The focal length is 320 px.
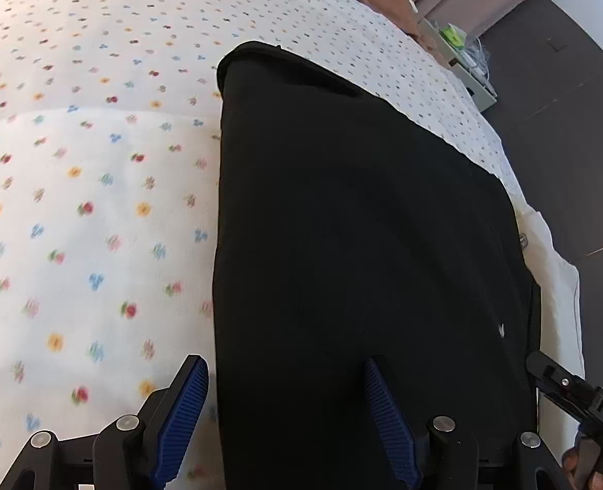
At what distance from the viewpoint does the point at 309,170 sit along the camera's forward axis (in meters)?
0.14

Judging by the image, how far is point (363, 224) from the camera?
0.14 metres

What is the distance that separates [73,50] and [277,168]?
0.667 ft

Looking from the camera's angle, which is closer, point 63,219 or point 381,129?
point 63,219

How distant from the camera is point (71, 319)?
0.10 meters

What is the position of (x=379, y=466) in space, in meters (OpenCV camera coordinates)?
(0.033, 0.088, 0.102)

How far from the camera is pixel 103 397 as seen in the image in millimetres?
98

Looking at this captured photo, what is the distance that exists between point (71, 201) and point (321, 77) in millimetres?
151

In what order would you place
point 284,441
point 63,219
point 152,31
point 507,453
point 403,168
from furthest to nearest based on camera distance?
point 152,31, point 403,168, point 63,219, point 284,441, point 507,453

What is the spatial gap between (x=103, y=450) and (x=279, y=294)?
3.00 inches

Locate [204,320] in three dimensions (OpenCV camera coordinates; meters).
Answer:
(-0.044, 0.034, 0.136)

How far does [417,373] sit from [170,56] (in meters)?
0.27

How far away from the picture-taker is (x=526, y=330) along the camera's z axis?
19.6 cm

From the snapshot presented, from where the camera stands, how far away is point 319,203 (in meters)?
0.13

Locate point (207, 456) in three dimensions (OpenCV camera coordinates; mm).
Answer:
(-41, 92, 112)

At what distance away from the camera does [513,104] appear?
4.163 feet

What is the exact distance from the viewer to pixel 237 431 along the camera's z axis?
0.09m

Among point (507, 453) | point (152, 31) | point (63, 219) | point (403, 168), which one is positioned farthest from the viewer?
point (152, 31)

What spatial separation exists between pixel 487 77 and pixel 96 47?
1.79 meters

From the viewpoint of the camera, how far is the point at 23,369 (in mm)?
84

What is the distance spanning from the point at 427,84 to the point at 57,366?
0.61 meters

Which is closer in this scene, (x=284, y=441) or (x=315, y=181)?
(x=284, y=441)

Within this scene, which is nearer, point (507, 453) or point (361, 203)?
point (507, 453)
